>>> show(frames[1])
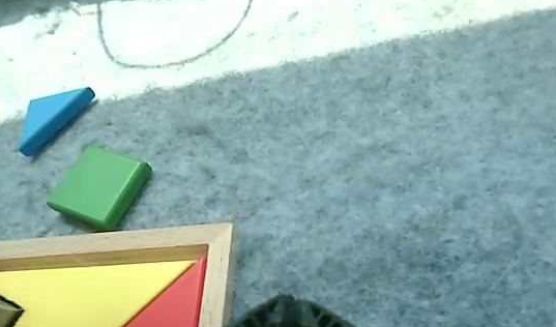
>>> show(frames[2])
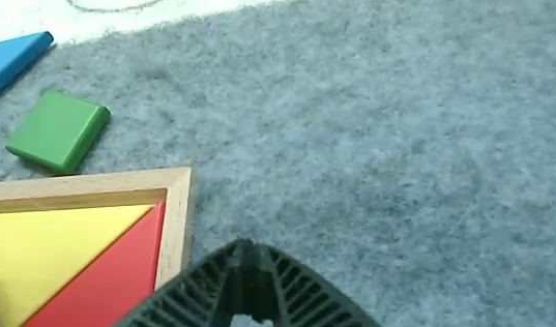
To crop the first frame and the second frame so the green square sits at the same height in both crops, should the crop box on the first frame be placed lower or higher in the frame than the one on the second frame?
lower
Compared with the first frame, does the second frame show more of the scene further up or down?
down
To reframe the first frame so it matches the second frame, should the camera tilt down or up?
down
